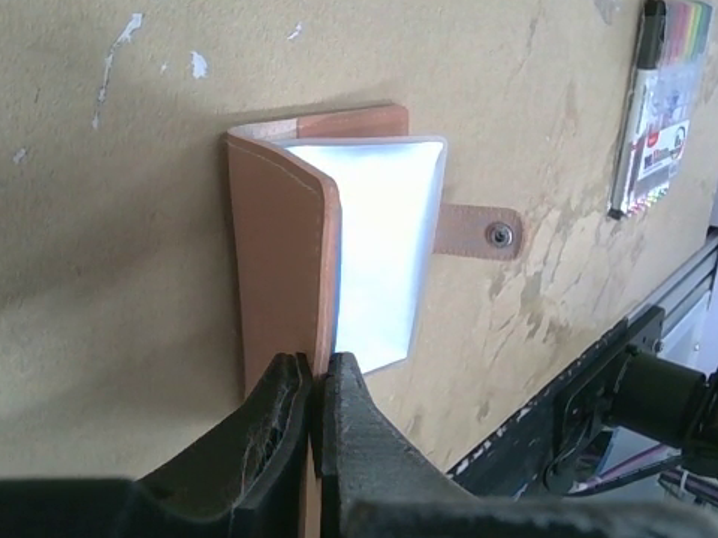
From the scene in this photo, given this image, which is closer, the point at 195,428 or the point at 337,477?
the point at 337,477

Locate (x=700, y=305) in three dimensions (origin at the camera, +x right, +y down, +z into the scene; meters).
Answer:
(0.380, 0.041, 0.716)

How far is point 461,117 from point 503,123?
0.04 m

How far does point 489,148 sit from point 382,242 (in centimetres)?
11.1

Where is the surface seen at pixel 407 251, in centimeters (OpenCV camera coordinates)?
(1.7, -0.6, 22.4)

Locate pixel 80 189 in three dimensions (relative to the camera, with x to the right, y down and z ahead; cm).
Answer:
(-6.9, -2.0, 15.8)

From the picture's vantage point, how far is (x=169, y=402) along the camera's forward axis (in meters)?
0.20

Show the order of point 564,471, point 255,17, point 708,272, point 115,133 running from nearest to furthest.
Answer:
point 115,133 → point 255,17 → point 564,471 → point 708,272

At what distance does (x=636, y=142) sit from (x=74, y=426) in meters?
0.38

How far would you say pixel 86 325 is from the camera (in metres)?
0.17

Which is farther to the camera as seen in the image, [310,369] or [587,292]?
[587,292]

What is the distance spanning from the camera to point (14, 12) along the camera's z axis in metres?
0.14

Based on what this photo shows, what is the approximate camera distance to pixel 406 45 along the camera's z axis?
236 mm

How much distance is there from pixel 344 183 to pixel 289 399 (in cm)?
10.1

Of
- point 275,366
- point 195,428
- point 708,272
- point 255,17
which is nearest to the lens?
point 275,366

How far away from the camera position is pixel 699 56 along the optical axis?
0.45m

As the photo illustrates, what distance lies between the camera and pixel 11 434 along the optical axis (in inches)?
6.38

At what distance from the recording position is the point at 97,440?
7.18 inches

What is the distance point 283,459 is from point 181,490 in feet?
0.05

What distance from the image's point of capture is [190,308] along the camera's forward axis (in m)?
0.19

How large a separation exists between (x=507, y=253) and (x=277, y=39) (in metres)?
0.12

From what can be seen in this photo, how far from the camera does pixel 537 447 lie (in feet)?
1.49

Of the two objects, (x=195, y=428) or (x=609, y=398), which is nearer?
(x=195, y=428)
